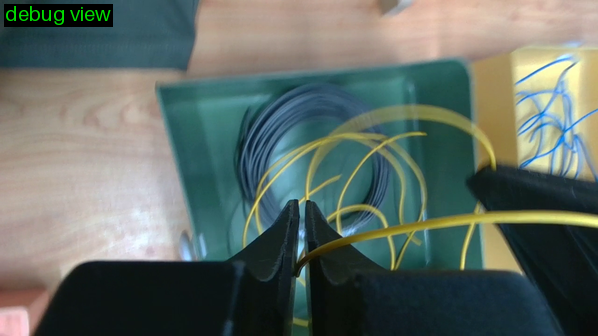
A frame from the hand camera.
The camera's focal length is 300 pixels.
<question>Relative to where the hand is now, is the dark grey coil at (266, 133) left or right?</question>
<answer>left</answer>
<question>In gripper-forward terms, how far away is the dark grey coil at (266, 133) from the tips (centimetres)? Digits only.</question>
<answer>7.5</answer>
